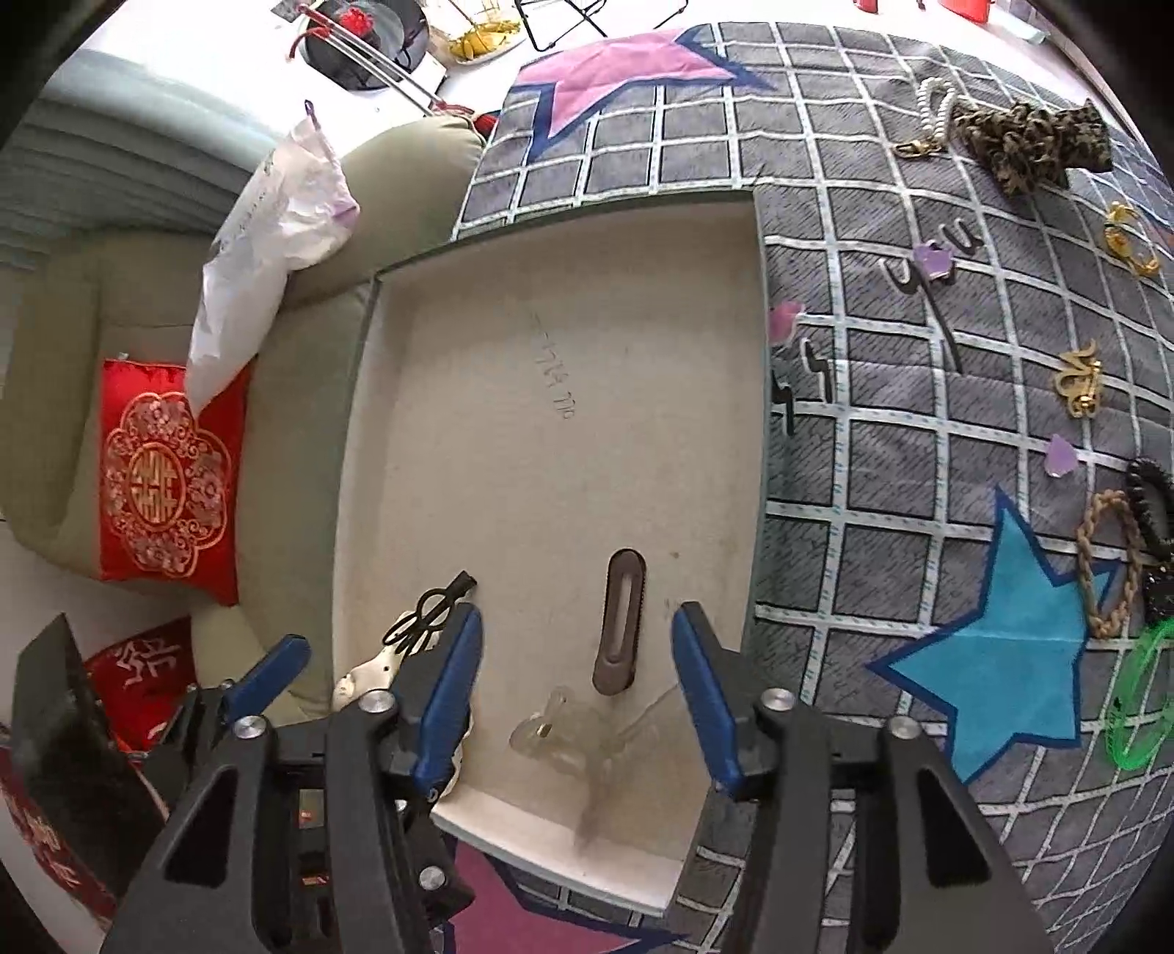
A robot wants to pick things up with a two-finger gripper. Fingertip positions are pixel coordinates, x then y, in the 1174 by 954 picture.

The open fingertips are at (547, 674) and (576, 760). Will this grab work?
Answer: No

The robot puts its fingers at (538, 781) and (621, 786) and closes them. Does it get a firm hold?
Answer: No

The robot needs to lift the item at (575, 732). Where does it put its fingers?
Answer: [[503, 727], [628, 702]]

